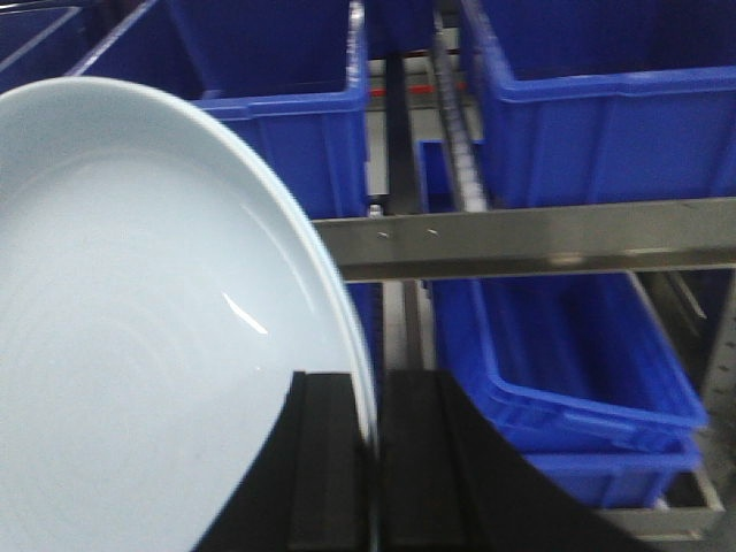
Query: How far is the pale plate located at <138, 334> from me, looking through this camera? A rough figure will do. Reply in plain English.
Result: From the viewpoint of this photo, the pale plate located at <138, 334> is 6 inches away.
Query: Point <638, 512> vs point <385, 478>, which is nearer the lens? Reply in plain English.
Result: Between point <638, 512> and point <385, 478>, the one closer to the camera is point <385, 478>.
Query: Tell me which of point <222, 115> and point <621, 58> sits nearer to the lens. Reply in plain English.
Result: Of point <222, 115> and point <621, 58>, the shallower in depth is point <222, 115>.
Query: What's the depth of point <388, 484> in this frame? A rough figure will do. Reply in plain English.
Result: Point <388, 484> lies at roughly 3 inches from the camera.
Query: Where along the depth axis is point <83, 482>, counting from the camera? A rough figure will do. Reply in plain English.
Result: The estimated depth of point <83, 482> from the camera is 6 inches.
